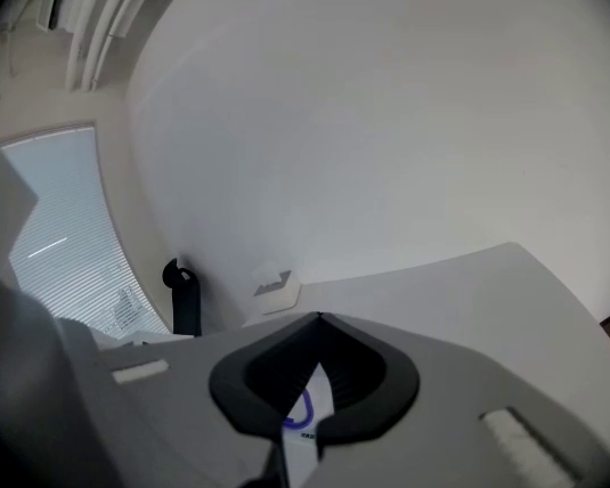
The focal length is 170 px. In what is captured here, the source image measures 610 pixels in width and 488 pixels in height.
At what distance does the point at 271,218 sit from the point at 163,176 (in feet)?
2.487

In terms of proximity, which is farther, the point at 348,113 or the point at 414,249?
the point at 414,249

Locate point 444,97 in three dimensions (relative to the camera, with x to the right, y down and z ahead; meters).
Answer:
(0.290, -0.308, 0.219)

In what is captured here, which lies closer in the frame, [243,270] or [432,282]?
[432,282]

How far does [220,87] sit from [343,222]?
61.5 centimetres

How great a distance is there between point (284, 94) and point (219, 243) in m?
0.621

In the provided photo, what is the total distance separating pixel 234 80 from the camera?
0.393 metres

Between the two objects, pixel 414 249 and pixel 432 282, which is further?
pixel 414 249

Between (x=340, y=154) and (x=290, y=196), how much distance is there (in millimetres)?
184

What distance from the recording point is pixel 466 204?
0.293 m

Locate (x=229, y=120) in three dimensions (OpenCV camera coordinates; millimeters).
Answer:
(-254, -395, 461)

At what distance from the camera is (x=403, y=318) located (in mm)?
293

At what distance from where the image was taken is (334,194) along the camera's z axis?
424 millimetres

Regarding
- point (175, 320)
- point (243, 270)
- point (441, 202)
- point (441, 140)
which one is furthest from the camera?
point (175, 320)

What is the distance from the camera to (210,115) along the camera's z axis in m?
0.484

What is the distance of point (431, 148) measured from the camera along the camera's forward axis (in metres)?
0.282

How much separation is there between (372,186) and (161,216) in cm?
121.0

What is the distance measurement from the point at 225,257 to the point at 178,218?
38.9cm

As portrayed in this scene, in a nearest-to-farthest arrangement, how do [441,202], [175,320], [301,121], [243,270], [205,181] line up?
[441,202] < [301,121] < [205,181] < [243,270] < [175,320]

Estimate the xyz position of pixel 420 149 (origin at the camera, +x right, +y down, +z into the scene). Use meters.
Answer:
(0.250, -0.204, 0.295)

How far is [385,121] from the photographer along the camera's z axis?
29.9 centimetres

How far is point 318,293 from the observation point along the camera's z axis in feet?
1.673

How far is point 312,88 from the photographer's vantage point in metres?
0.327
